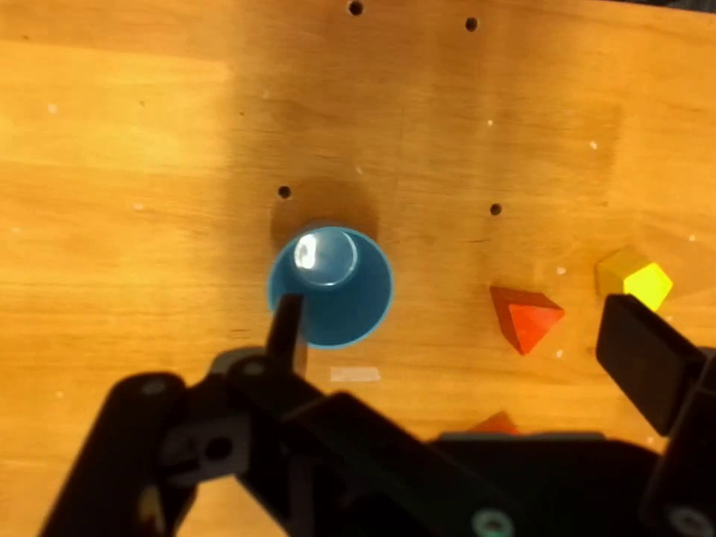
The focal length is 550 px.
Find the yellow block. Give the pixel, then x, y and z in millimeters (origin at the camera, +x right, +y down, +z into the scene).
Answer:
(630, 282), at (213, 11, 426)

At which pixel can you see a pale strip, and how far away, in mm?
(356, 373), 447 mm

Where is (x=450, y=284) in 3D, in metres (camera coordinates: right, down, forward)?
(0.073, 0.013, 0.432)

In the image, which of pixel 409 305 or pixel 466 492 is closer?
pixel 466 492

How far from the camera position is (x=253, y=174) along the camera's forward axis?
395 mm

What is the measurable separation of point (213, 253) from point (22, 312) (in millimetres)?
144

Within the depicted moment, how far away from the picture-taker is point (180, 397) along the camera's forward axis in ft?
0.344

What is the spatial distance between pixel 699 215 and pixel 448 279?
0.205 m

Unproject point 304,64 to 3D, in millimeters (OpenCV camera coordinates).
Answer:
(-37, -144, 385)

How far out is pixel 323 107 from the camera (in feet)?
1.291

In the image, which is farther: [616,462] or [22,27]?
[22,27]

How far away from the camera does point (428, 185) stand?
41.4 cm

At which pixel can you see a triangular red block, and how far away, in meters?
(532, 321), 0.417 meters

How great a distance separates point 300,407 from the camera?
0.096 metres

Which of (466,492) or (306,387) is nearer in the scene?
(466,492)

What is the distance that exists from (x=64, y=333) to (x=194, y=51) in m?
0.224

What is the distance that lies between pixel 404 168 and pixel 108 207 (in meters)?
0.214

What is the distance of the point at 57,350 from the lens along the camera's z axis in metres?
0.407

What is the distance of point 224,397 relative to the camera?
4.37 inches

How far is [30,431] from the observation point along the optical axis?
42.1 cm
